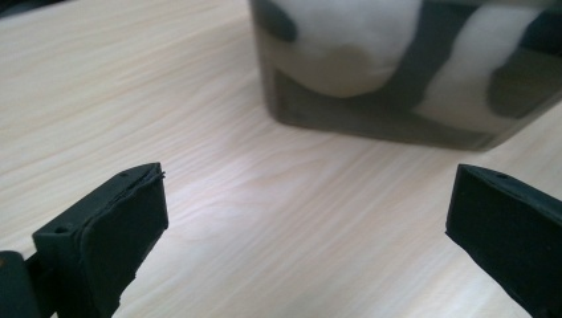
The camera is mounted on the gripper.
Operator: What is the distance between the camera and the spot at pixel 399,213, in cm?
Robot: 19.8 centimeters
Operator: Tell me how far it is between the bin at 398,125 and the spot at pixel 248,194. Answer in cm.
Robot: 12.4 centimeters
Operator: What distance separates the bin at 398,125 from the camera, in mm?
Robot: 219 millimeters
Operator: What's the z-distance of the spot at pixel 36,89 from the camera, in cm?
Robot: 26.2 centimeters
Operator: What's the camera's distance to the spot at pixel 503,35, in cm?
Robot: 14.9 centimeters
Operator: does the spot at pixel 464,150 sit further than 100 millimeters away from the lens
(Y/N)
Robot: Y
